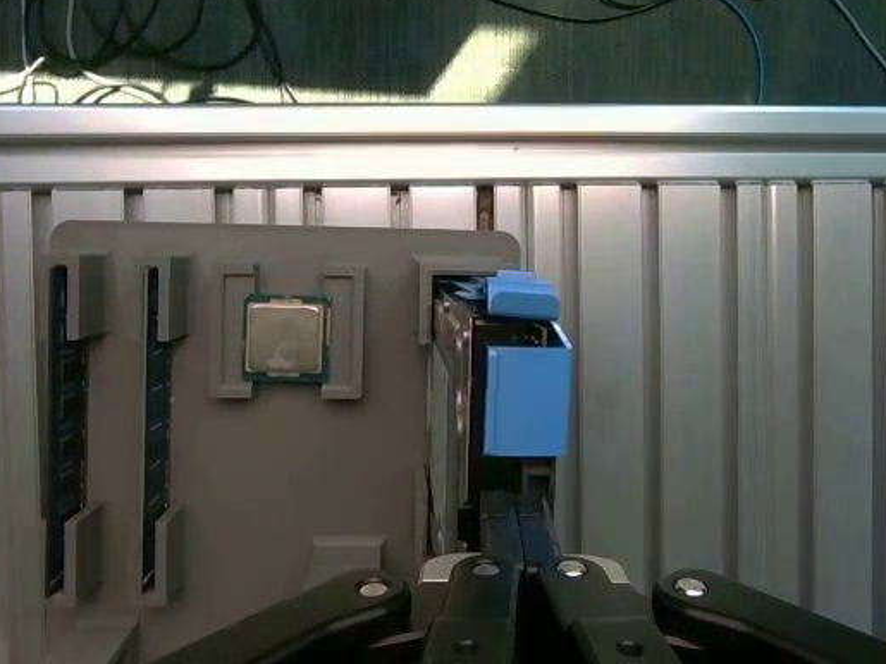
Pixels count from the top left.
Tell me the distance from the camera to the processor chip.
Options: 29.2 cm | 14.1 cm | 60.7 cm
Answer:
29.2 cm
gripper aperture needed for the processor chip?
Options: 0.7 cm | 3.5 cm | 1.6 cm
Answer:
3.5 cm
